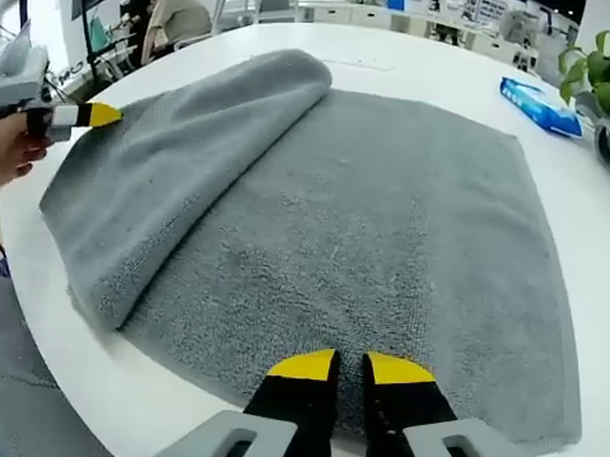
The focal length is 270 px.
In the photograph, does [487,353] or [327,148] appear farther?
[327,148]

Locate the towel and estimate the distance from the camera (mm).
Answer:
(359, 232), 162 mm

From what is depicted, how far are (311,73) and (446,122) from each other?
0.17 m

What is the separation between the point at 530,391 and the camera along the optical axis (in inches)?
3.27

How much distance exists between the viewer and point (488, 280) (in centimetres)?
13.2

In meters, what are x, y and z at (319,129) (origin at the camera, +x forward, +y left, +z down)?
(0.245, -0.012, -0.095)

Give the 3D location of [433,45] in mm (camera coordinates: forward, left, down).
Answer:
(639, -386, -592)

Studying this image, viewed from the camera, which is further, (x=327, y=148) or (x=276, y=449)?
(x=327, y=148)

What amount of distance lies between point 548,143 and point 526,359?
1.118ft

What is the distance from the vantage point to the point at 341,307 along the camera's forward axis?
131 millimetres

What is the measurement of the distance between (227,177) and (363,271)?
11.5 centimetres

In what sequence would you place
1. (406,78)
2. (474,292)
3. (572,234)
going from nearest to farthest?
(474,292) < (572,234) < (406,78)

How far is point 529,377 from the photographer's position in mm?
89

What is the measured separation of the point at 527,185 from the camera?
191 millimetres

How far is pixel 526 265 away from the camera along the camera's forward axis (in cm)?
13.6

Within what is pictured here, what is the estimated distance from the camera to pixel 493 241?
0.15 m

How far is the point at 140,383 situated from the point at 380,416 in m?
0.12

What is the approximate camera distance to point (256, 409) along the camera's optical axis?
67 mm
